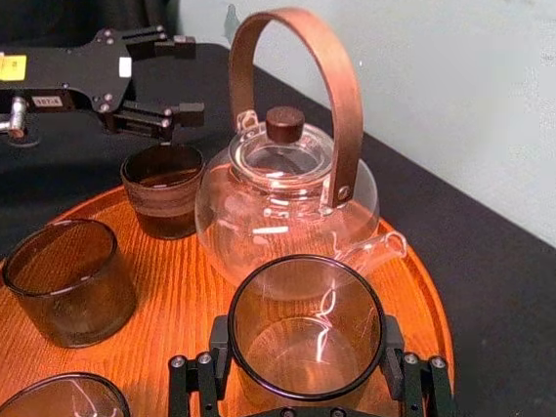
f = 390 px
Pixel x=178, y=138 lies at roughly 49.3 cm from the camera.
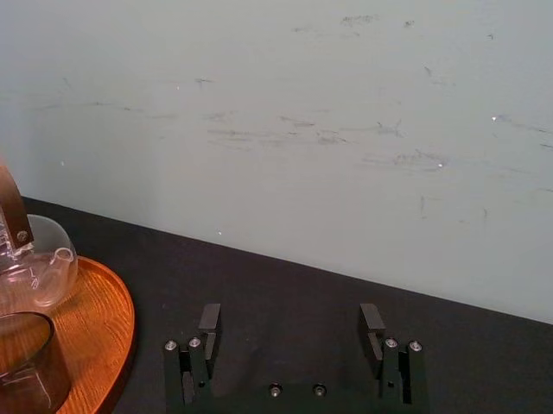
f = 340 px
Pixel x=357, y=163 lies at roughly 37.9 cm from the camera.
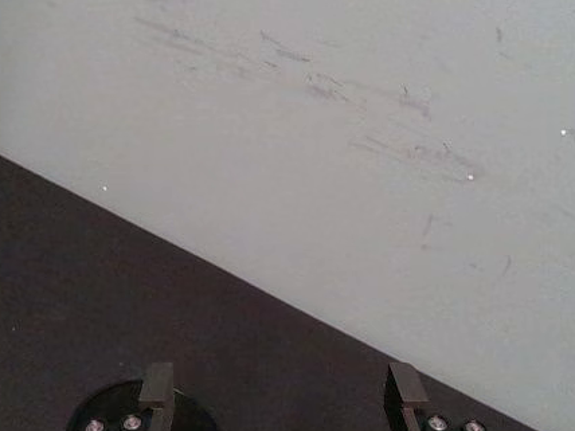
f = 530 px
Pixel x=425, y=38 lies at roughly 35.0 cm from the camera.
